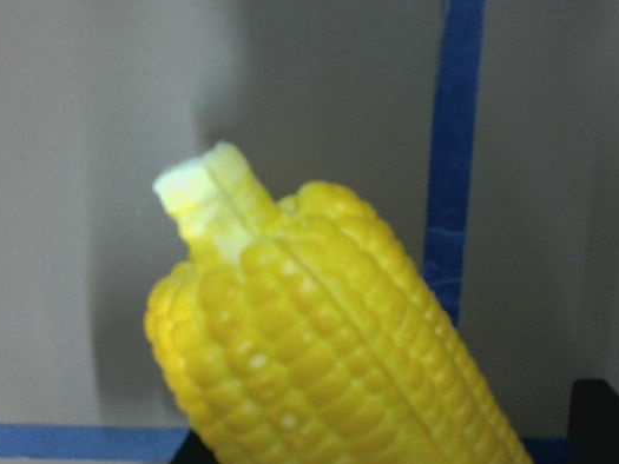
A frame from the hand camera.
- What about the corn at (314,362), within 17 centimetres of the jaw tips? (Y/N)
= Y.
